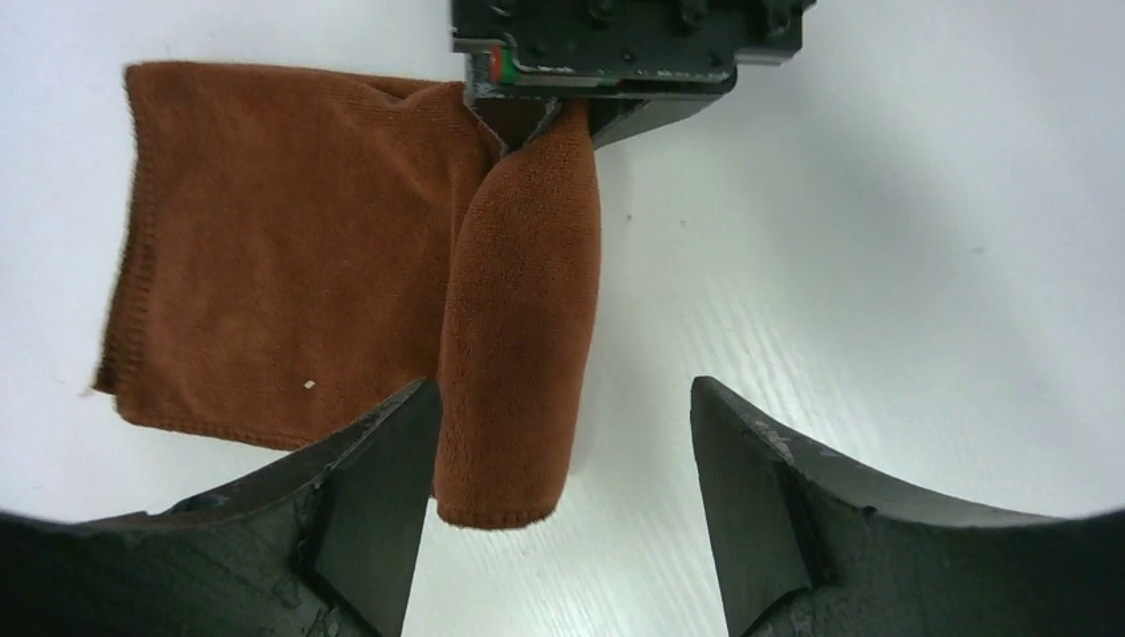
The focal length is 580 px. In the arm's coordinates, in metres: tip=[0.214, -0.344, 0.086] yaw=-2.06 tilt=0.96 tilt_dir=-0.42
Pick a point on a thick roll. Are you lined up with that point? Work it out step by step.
Thick roll: pixel (518, 332)
Spot straight below the gripper: (576, 386)
Gap right in the image ≈ -0.017 m
Gap up in the image ≈ 0.016 m
Image right, in the arm's axes = (cos(yaw), sin(yaw)) = (cos(-2.06), sin(-2.06)) = (-0.470, -0.883)
Image up, in the arm's axes = (-sin(yaw), cos(yaw)) = (0.883, -0.470)
Move = gap right × image right + gap up × image up = -0.017 × (-0.470, -0.883) + 0.016 × (0.883, -0.470) = (0.022, 0.007) m
New position = tip + move = (0.214, -0.344) + (0.022, 0.007) = (0.236, -0.337) m
Distance to move = √(0.022² + 0.007²) = 0.023 m
Lined up (within 0.02 m)? 0.023 ≥ 0.02, so no
